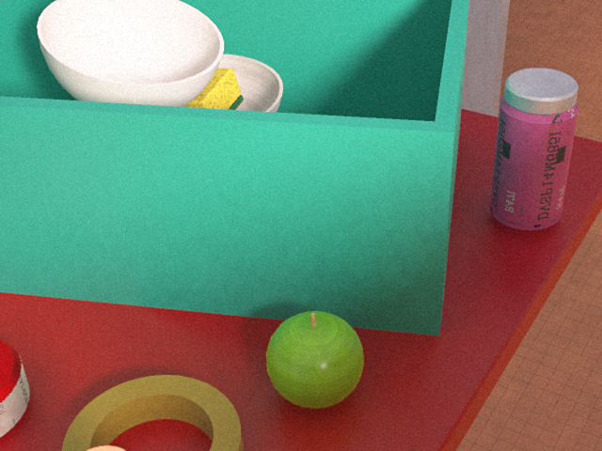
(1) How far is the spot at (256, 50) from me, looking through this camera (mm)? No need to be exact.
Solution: About 865mm.
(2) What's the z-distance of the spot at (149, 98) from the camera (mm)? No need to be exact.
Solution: About 663mm.
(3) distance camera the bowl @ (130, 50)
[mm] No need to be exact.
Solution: About 767mm.
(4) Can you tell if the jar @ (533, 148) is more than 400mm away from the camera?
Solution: Yes.
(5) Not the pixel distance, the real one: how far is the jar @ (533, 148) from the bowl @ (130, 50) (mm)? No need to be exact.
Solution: About 347mm.
